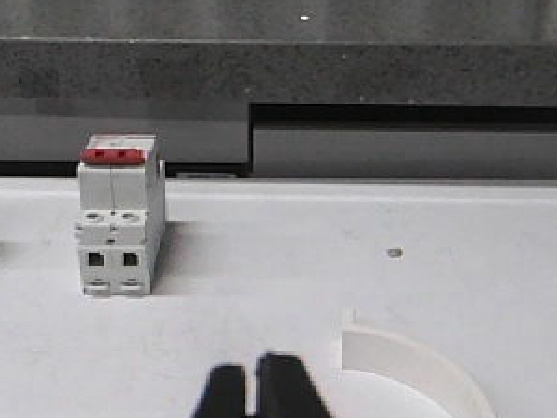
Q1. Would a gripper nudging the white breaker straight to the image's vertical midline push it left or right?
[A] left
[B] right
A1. B

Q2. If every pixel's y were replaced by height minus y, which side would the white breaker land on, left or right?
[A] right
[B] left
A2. B

